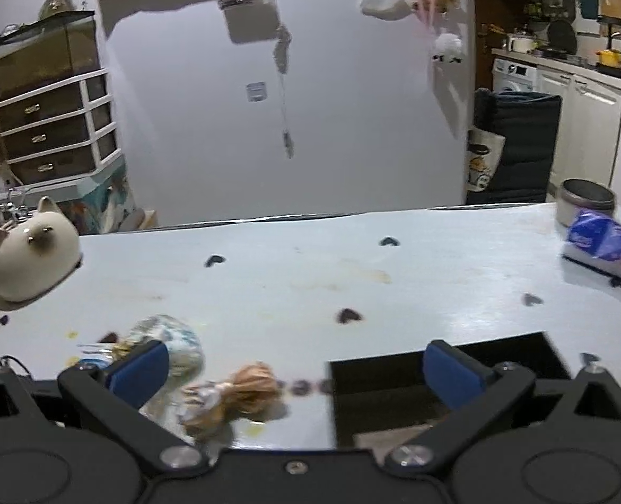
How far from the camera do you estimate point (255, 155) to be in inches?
47.57

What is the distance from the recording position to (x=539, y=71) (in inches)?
83.11

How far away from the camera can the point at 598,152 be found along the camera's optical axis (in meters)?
1.69

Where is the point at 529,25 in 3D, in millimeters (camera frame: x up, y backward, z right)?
(1908, -2556, 1873)

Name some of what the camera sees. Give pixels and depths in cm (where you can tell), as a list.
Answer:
- pouch (169, 339)
- box (379, 401): 32.3 cm
- tissue pack (602, 241): 44.6 cm
- metal tin (586, 199): 51.9 cm
- scrunchie (238, 395): 33.5 cm

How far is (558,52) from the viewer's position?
211.1 centimetres

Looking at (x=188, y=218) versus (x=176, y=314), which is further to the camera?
(x=188, y=218)

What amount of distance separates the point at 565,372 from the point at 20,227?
0.70 m

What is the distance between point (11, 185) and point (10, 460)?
4.447ft

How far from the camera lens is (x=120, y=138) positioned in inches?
45.30

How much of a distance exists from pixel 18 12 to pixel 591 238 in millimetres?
1635

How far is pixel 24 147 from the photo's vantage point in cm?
91.1

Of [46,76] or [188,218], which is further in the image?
[188,218]

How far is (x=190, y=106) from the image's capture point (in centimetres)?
112.1

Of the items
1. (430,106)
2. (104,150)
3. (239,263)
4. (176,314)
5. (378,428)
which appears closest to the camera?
(378,428)

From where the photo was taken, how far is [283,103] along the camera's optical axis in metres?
1.13

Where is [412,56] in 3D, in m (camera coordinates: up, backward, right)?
(0.580, -1.044, 0.308)

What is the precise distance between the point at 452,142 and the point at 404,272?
0.86 metres
